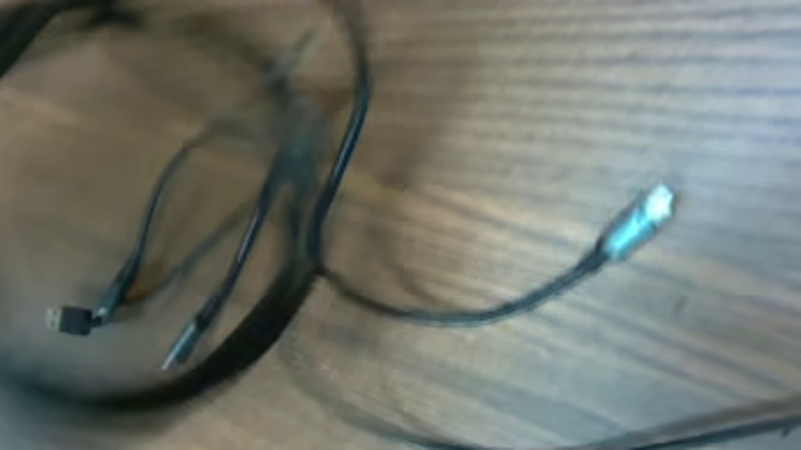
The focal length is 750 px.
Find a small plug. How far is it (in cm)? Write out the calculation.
Location: (645, 218)
Edges: (605, 256), (670, 191)
Size in pixels = sqrt((670 - 605)^2 + (256 - 191)^2) = 92 px
True size: about 3.3 cm
Distance from the camera = focal length * true size / size in pixels = 750 * 3.3 / 92 = 26.9 cm
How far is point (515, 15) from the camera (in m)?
0.30
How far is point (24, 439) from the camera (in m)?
0.49
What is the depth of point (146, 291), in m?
0.42
